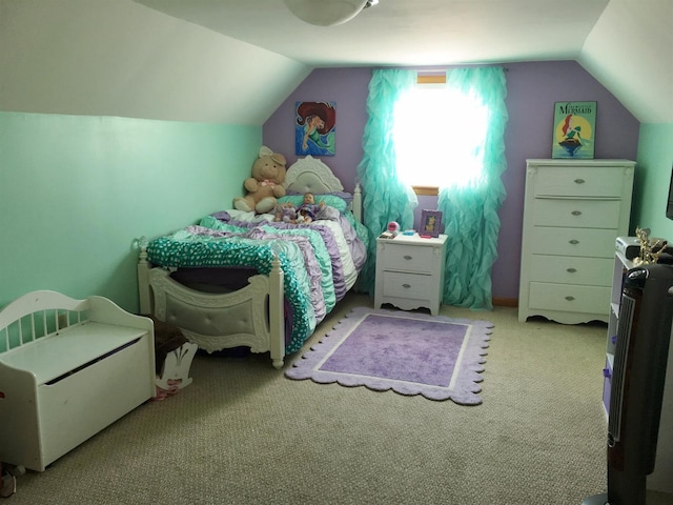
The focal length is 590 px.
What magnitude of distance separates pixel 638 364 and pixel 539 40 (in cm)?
225

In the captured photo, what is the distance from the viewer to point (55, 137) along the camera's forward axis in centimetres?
292

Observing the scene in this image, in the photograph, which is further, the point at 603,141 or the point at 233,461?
the point at 603,141

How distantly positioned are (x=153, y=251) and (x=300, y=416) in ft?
4.50

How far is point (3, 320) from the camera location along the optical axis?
258 centimetres

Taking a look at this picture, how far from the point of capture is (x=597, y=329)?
13.9 feet

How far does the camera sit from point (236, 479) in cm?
237

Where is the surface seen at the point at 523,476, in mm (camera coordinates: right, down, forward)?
(756, 905, 2398)

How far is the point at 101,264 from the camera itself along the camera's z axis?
3289 mm

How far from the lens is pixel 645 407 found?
2.04 m

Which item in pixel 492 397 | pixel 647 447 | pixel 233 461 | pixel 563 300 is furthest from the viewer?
pixel 563 300

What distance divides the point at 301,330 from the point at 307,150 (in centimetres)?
212

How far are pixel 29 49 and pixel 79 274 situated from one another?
1.18 m

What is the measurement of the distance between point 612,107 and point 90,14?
11.8 feet

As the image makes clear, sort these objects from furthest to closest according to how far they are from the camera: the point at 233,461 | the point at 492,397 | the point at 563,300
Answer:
the point at 563,300, the point at 492,397, the point at 233,461

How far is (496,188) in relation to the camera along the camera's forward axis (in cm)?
456

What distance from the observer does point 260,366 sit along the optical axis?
3510 mm

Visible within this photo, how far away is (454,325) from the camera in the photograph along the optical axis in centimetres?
430

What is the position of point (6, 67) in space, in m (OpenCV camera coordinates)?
(-1.35, -0.76, 2.43)

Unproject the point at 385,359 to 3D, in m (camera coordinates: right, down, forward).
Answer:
(0.30, 0.65, 3.62)

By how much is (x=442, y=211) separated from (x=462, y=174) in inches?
13.2

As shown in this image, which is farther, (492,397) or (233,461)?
(492,397)

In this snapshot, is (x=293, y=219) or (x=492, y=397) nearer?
(x=492, y=397)
